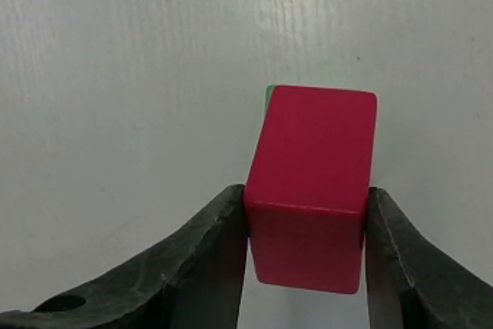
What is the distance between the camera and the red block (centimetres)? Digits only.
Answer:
14.0
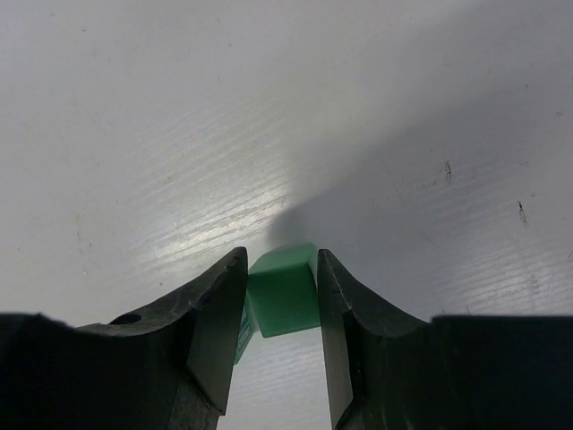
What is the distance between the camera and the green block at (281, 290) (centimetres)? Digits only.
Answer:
15.2
